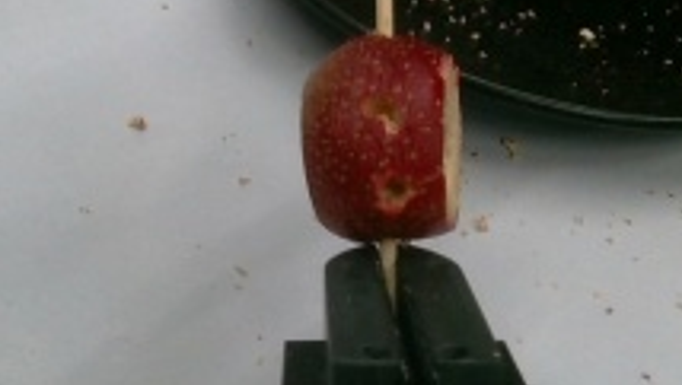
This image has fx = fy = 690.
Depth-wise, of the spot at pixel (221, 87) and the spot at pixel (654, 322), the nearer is the spot at pixel (654, 322).
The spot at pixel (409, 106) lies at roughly 0.088 m from the camera.
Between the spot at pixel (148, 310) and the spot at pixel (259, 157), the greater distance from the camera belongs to the spot at pixel (259, 157).
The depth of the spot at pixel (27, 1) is 0.202 m.
